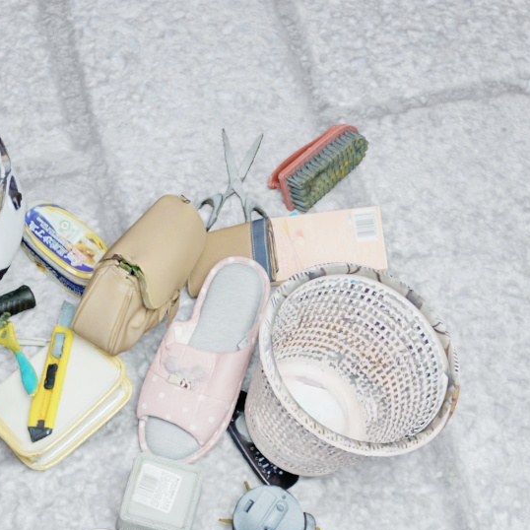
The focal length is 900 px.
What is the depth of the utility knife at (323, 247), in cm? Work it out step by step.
Opposite edges: (278, 247), (380, 237)
Actual size parallel to the image plane ≈ 13.5 cm
Apparent size = √((380 − 278)² + (247 − 237)²) = 102 px
Depth = focal length × actual size ÷ apparent size = 900 × 13.5 ÷ 102 = 119.1 cm
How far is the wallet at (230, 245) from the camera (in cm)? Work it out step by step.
Opposite edges: (188, 278), (275, 261)
Actual size parallel to the image plane ≈ 11.4 cm
Apparent size = √((275 − 188)² + (278 − 261)²) = 89 px
Depth = focal length × actual size ÷ apparent size = 900 × 11.4 ÷ 89 = 115.3 cm
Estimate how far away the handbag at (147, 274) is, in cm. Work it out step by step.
Opposite edges: (189, 201), (100, 349)
Actual size parallel to the image plane ≈ 20.5 cm
Apparent size = √((189 − 100)² + (349 − 201)²) = 173 px
Depth = focal length × actual size ÷ apparent size = 900 × 20.5 ÷ 173 = 106.6 cm
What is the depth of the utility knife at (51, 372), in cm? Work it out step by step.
Opposite edges: (68, 301), (36, 442)
Actual size parallel to the image plane ≈ 16.8 cm
Apparent size = √((68 − 36)² + (442 − 301)²) = 145 px
Depth = focal length × actual size ÷ apparent size = 900 × 16.8 ÷ 145 = 104.3 cm
